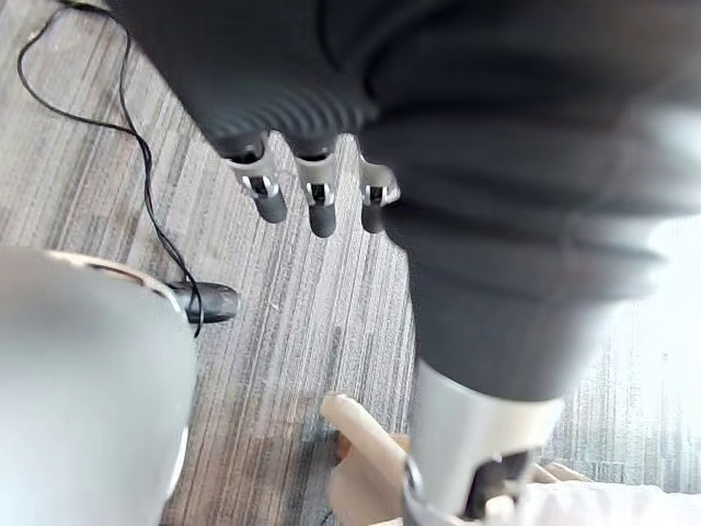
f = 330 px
what depth is pixel [194, 78] at
[a] 7.0 cm
[b] 3.4 cm
[a] 7.0 cm
farther from camera: pixel [239, 240] or pixel [571, 401]?
[a] pixel [571, 401]
[b] pixel [239, 240]
[a] pixel [571, 401]
Tell me how much more distant pixel [133, 77] is than pixel [409, 194].
[a] 23.4 cm
[b] 49.5 cm
[c] 5.3 cm
[d] 11.1 cm
[b] 49.5 cm
Pixel [571, 401] to pixel [133, 77], how far?
[a] 221.1 cm
[b] 113.2 cm
[c] 843.8 cm
[d] 432.0 cm
[b] 113.2 cm
What depth does the camera see pixel [470, 459] at?
[a] 10.6 cm
[b] 5.2 cm
[c] 3.6 cm
[d] 7.4 cm
[d] 7.4 cm
